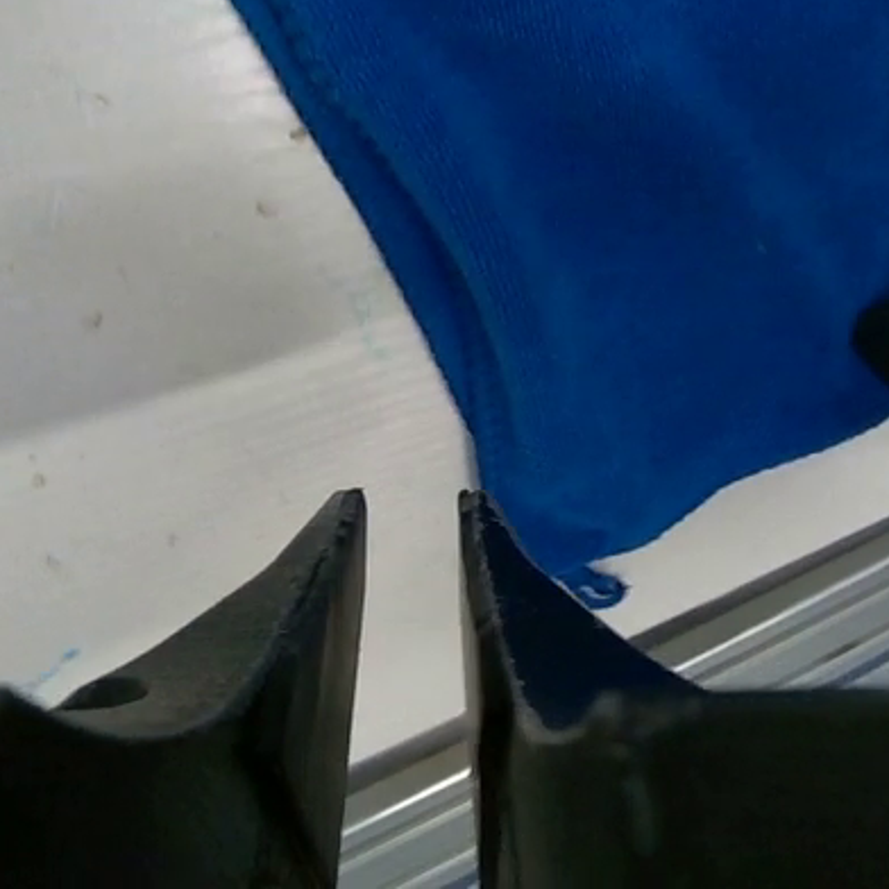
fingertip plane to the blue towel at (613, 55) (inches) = 2.9
